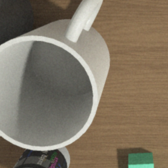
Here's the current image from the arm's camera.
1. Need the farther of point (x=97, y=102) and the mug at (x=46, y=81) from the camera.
That's the mug at (x=46, y=81).
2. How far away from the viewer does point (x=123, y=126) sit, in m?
I'd say 0.340 m.
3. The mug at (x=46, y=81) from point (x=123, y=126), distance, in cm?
Straight line: 9.0 cm.
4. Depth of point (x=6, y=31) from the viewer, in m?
Around 0.258 m.
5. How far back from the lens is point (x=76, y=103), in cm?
That's 31.0 cm.
